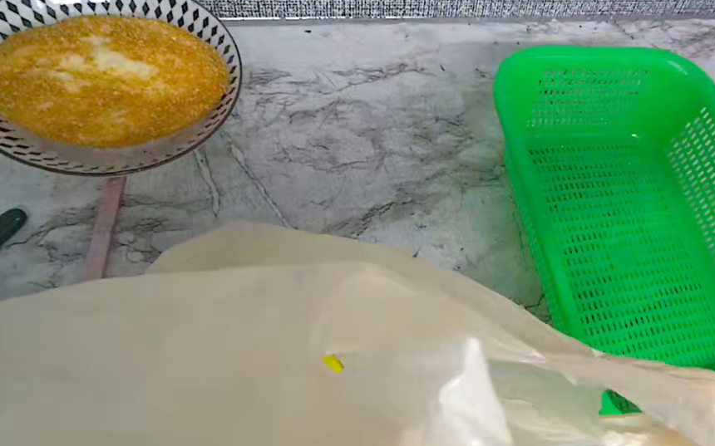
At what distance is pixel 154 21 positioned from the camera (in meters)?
0.533

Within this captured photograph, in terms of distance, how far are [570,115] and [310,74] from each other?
0.278 m

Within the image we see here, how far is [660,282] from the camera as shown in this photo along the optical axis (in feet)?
1.697

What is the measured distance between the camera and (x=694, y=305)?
1.662 feet

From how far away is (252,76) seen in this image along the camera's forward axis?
0.598 metres

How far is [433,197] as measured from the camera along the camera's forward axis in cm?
55.0

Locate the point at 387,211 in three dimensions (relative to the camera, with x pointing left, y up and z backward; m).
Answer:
(-0.032, 0.009, -0.538)

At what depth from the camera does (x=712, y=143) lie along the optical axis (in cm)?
51.9

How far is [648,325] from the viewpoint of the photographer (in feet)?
1.624

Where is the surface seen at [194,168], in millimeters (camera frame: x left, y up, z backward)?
(133, 43, -545)

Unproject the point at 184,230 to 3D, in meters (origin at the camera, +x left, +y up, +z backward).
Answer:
(0.133, -0.008, -0.517)

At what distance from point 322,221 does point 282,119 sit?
0.111 metres

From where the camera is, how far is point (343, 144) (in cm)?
57.0

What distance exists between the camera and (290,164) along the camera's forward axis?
55.5cm

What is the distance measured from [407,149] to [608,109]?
234mm

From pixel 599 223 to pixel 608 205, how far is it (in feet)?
0.089

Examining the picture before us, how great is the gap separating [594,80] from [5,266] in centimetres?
52.9
